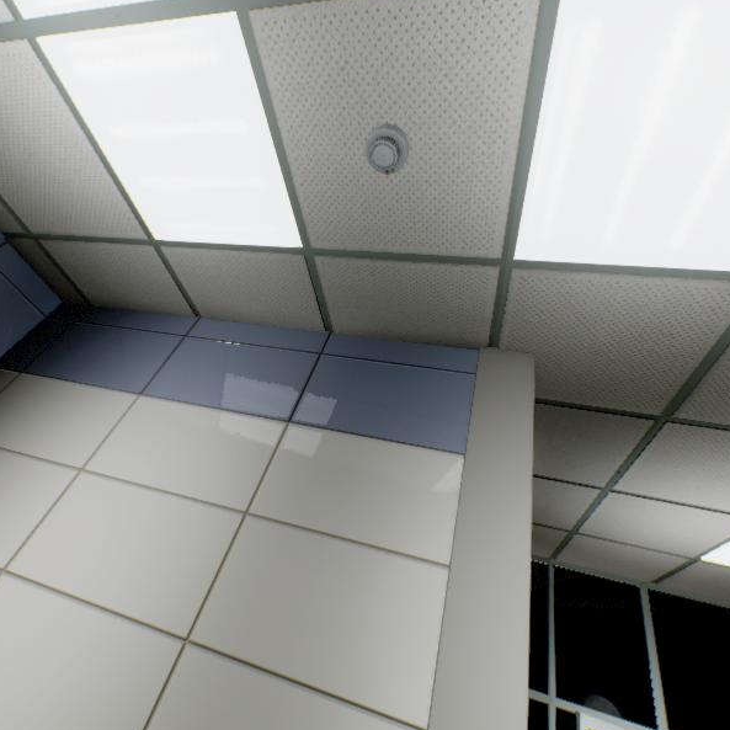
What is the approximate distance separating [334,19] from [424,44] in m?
0.31

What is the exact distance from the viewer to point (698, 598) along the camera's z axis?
13.4 feet

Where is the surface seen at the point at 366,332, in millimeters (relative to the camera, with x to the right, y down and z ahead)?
(9, -200, 2438)

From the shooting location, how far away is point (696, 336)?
1818mm

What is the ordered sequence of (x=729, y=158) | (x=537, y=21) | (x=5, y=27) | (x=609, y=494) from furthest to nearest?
1. (x=609, y=494)
2. (x=5, y=27)
3. (x=729, y=158)
4. (x=537, y=21)

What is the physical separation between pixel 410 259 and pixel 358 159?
20.6 inches

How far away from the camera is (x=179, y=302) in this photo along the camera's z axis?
2736mm

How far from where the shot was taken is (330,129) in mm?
1572

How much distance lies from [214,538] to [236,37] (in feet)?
6.57

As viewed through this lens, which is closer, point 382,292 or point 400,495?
point 400,495

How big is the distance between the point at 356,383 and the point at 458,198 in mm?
1093

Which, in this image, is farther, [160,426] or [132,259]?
[132,259]

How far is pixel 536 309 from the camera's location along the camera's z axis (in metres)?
1.95

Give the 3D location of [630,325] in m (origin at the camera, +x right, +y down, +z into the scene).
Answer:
(1.27, -0.19, 1.87)

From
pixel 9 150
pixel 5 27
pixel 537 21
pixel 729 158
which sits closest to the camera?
pixel 537 21

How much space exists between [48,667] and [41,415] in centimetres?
143

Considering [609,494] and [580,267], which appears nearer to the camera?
[580,267]

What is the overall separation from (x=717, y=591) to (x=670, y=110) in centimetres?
478

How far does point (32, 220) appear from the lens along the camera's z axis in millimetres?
2514

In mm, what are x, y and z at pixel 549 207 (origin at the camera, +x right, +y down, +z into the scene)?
(738, -631, 1562)

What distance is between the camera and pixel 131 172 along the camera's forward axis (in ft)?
6.59

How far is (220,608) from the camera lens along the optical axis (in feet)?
5.20

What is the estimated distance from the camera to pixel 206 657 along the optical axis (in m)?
1.49
